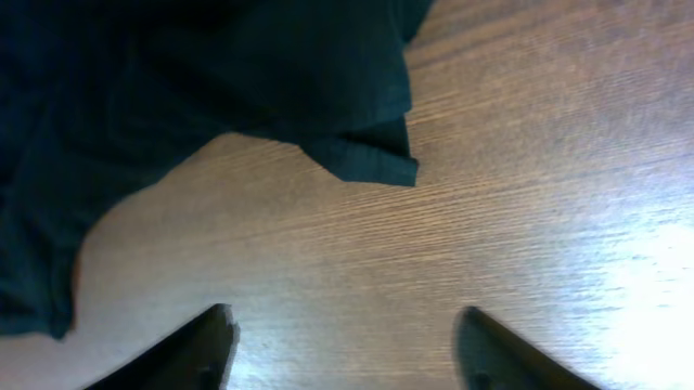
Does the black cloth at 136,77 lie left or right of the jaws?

Pretty sure it's left.

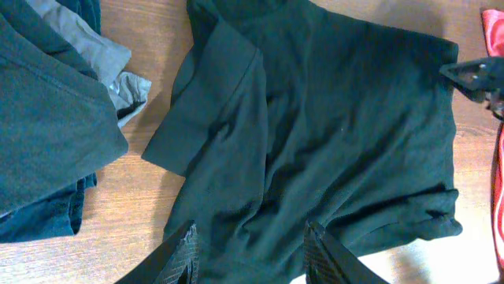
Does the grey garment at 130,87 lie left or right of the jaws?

Pretty sure it's left.

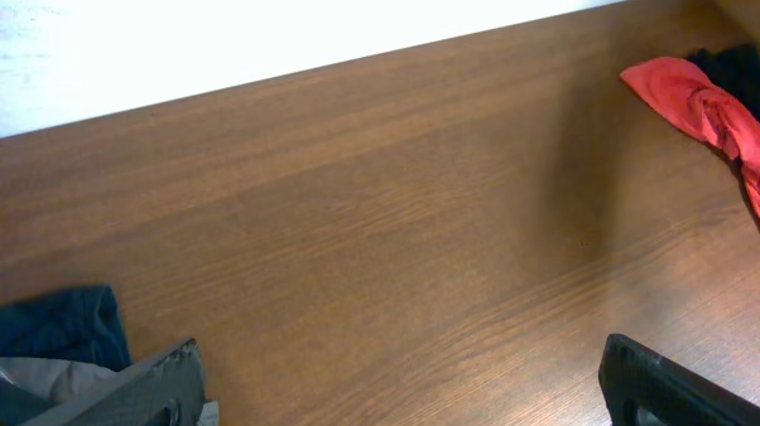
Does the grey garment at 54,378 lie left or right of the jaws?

Pretty sure it's left.

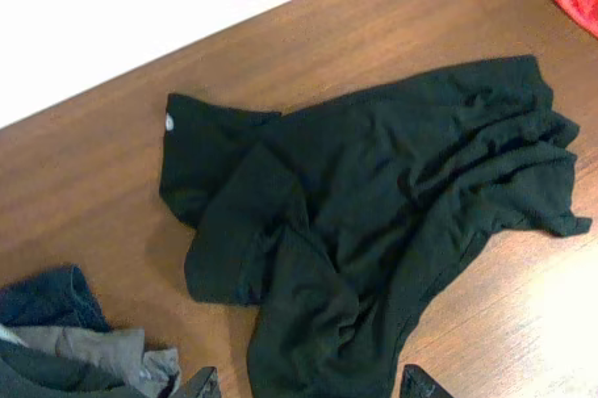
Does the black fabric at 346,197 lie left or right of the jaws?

Pretty sure it's right.

